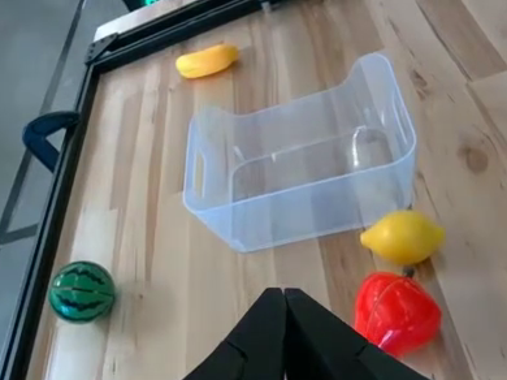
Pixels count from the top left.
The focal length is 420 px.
- Would a 10cm advance of the TCP along its approach vector fall short of the small watermelon?
- yes
- 10cm forward along the gripper axis — would that still leave it short of the pepper at (397, 310)?
- yes
- Can you see if the pepper at (397, 310) is left of the fingertips?
- no
